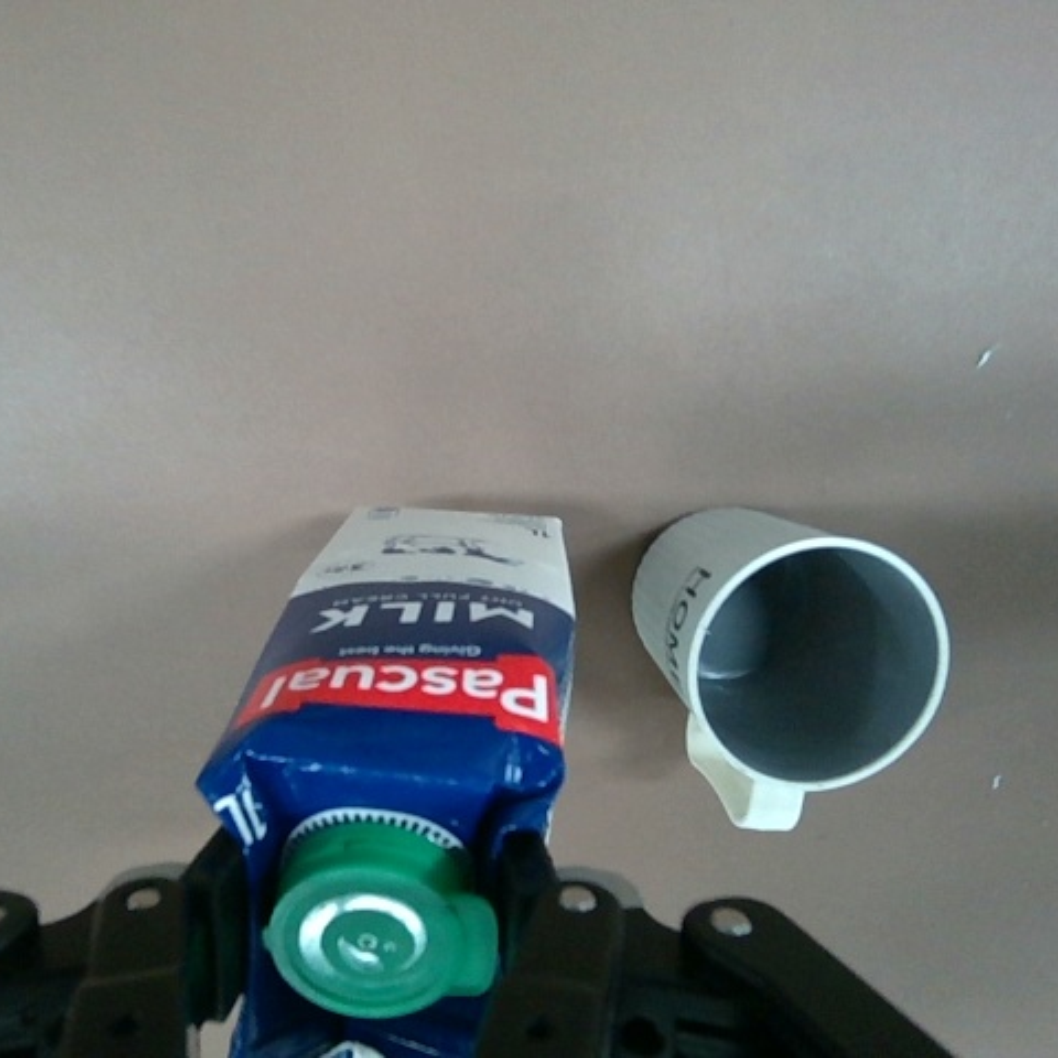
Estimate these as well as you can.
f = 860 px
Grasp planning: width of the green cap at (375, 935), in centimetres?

About 3 centimetres

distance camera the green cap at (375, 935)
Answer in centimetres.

About 13 centimetres

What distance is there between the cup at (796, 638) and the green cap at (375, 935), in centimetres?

About 27 centimetres

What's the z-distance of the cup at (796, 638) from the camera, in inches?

About 14 inches

